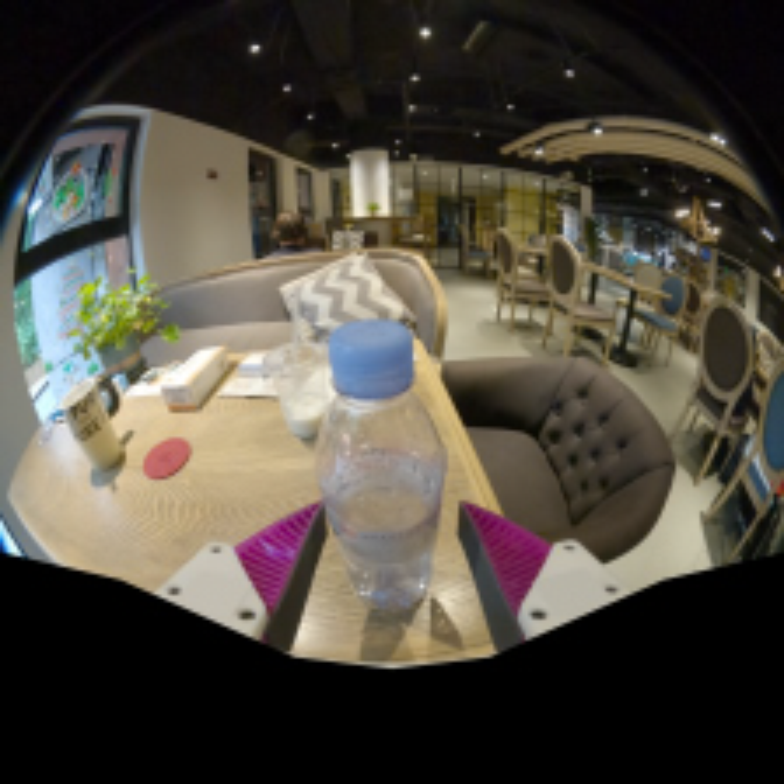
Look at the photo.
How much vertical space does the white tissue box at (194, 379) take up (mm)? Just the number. 52
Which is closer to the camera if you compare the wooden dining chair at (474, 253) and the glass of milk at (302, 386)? glass of milk
